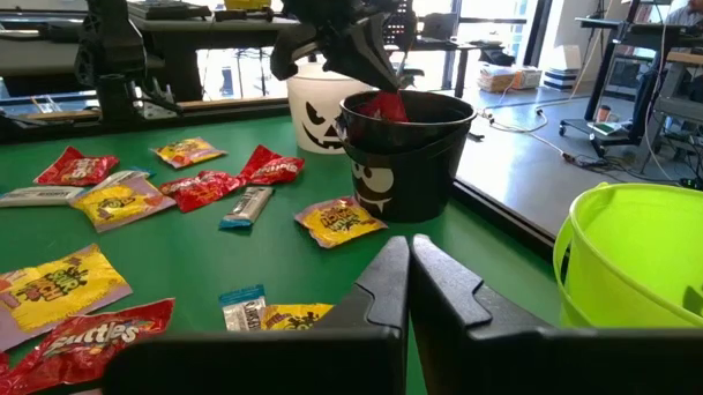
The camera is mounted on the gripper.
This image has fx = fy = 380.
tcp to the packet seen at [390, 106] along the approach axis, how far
318 mm ahead.
